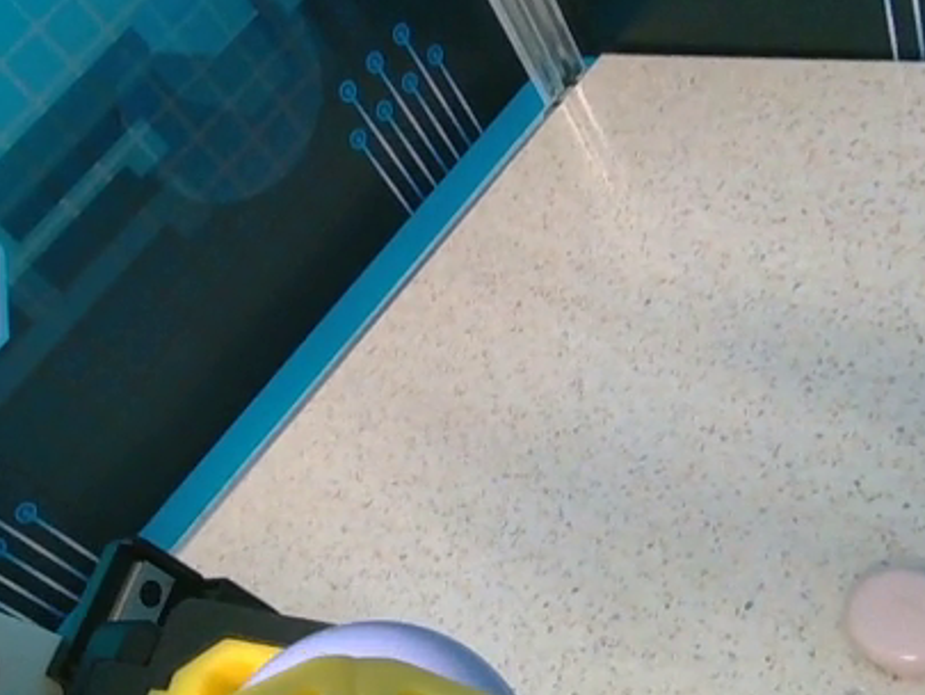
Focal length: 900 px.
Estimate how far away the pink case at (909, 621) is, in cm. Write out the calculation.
Actual span ≈ 4.8 cm
Edge pixels: (909, 570), (909, 677)
Span in the image = 677 - 570 = 107 px
Distance = focal length · actual span / span in the image = 900 · 4.8 / 107 = 40.4 cm
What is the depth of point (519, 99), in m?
0.888
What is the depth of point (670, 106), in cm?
73.8
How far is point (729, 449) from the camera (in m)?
0.518
